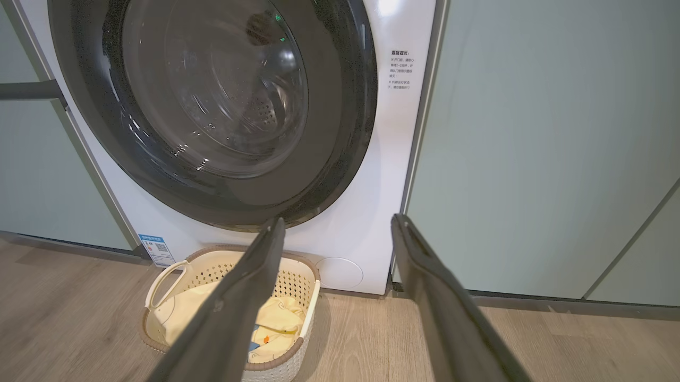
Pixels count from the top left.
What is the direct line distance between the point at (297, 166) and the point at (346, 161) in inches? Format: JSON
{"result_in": 3.4}
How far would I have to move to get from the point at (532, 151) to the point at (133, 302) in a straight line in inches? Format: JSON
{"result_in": 35.3}
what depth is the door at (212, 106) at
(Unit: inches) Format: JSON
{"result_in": 16.5}
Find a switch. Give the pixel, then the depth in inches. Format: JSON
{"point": null, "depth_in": null}
